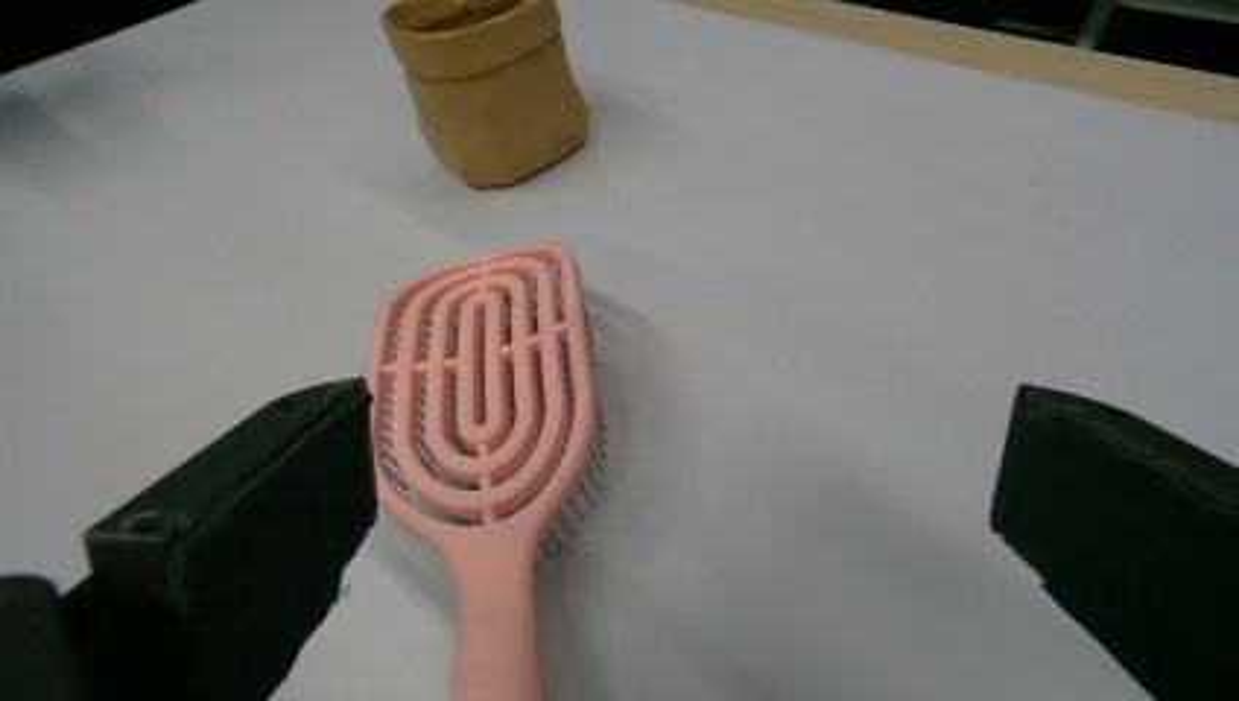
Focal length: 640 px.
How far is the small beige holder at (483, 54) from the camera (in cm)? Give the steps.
True size ≈ 7.1 cm
Edge pixels: (415, 104), (564, 61)
Size in the image = √((564 - 415)² + (104 - 61)²) = 155 px
Distance from the camera = focal length × true size / size in the image = 640 × 7.1 / 155 = 29.3 cm
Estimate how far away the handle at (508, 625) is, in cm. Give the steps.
True size ≈ 1.9 cm
Edge pixels: (460, 625), (536, 625)
Size in the image = 536 - 460 = 76 px
Distance from the camera = focal length × true size / size in the image = 640 × 1.9 / 76 = 16.0 cm
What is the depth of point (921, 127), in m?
0.313
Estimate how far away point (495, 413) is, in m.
0.188
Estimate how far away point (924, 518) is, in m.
0.186
